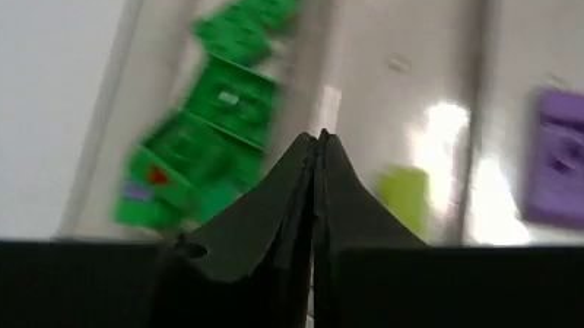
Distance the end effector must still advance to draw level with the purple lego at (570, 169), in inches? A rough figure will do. 2 inches along the approach axis.
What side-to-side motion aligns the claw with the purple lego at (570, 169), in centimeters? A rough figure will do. About 10 centimeters right.
